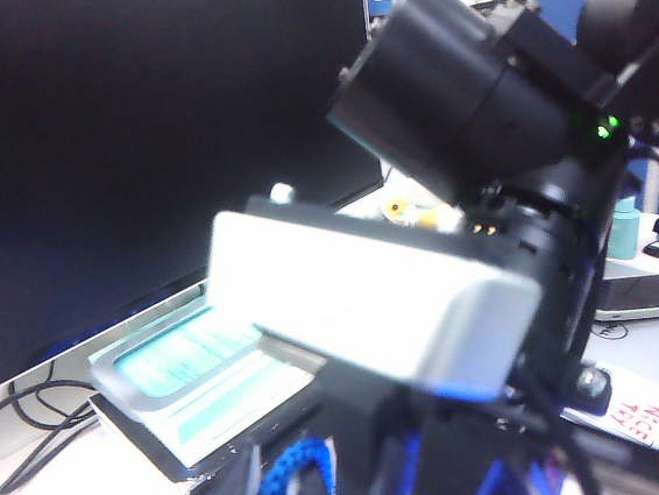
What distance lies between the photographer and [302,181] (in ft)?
1.975

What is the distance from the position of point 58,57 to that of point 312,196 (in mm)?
303

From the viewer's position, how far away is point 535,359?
0.147 meters

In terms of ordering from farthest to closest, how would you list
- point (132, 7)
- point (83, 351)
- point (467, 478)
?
point (83, 351), point (132, 7), point (467, 478)

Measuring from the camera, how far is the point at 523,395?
142 millimetres

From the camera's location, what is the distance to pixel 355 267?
105 mm

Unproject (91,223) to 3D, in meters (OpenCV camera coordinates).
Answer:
(-0.196, -0.020, 0.435)

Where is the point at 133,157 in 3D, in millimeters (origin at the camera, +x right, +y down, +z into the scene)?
(-166, -76, 449)

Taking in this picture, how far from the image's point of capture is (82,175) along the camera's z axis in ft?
1.378

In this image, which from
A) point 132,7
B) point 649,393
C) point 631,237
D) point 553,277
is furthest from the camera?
point 631,237

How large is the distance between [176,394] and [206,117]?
10.18 inches

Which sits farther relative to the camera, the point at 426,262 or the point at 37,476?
the point at 37,476

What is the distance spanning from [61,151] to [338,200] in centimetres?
33.3

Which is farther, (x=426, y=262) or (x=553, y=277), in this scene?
(x=553, y=277)

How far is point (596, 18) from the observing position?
174mm

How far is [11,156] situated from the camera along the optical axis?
14.98 inches

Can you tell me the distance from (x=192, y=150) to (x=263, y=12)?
15.4 centimetres

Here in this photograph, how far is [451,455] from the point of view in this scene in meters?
0.145

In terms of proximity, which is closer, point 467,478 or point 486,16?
point 467,478

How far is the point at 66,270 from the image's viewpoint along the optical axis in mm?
429

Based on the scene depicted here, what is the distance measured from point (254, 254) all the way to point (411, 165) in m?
0.101

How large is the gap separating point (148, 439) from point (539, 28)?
495mm

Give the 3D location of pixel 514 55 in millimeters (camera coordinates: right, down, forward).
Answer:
(60, -63, 174)
